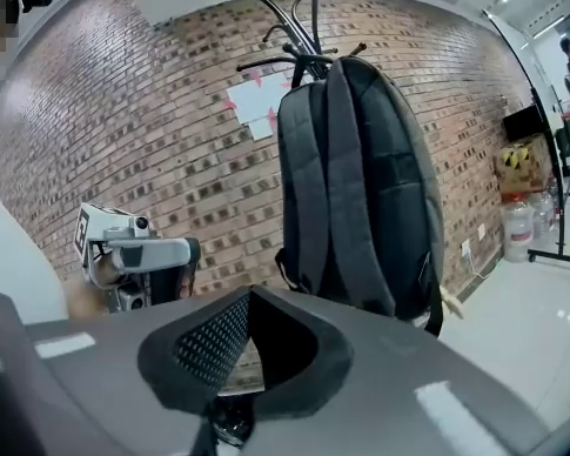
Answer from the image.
The estimated depth of pixel x=180, y=172 from the camera is 699 mm.
The camera sees pixel x=340, y=320 at a depth of 83 mm.
The Euclidean distance from pixel x=113, y=225 to pixel x=201, y=245 measures 627 mm.
Between pixel x=201, y=245 and pixel x=113, y=225, the more distant from the lens is pixel x=201, y=245.
Measured from the camera, the closer of pixel x=186, y=326 and pixel x=274, y=173 is pixel x=186, y=326.
The estimated depth of pixel x=119, y=182 from the camera is 657 mm.
